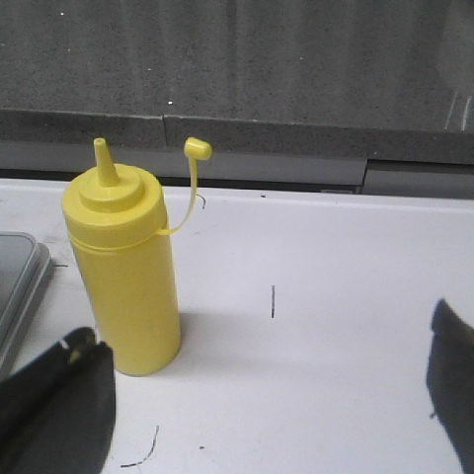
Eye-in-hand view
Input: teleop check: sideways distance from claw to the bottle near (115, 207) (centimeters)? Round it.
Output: Left by 9 cm.
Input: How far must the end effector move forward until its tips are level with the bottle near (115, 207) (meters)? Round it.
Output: Around 0.17 m.
